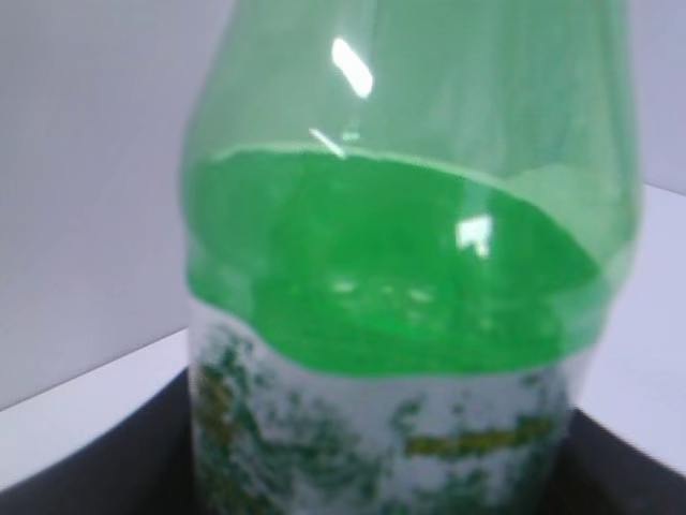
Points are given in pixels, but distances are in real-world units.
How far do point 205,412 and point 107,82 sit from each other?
165 mm

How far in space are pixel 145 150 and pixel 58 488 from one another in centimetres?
18.9

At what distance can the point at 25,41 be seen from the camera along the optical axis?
0.604 feet

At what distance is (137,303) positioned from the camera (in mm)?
261

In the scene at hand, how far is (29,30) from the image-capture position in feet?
0.604

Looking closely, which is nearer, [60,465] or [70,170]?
[60,465]

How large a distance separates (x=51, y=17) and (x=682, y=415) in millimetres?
325

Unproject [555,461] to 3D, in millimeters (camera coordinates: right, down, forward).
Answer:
(31, 32, 76)

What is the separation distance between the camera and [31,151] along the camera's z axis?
7.88 inches

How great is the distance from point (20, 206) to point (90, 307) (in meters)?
0.059

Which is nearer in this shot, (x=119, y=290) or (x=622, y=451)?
(x=622, y=451)

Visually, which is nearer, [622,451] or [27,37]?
[622,451]

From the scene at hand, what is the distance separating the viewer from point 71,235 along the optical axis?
0.224 metres

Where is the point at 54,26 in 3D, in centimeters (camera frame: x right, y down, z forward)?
(-10.3, -7.6, 18.9)

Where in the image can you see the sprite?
(397,247)

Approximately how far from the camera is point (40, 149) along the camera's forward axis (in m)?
0.202

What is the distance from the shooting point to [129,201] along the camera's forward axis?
9.37 inches

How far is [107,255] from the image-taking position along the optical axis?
0.790ft
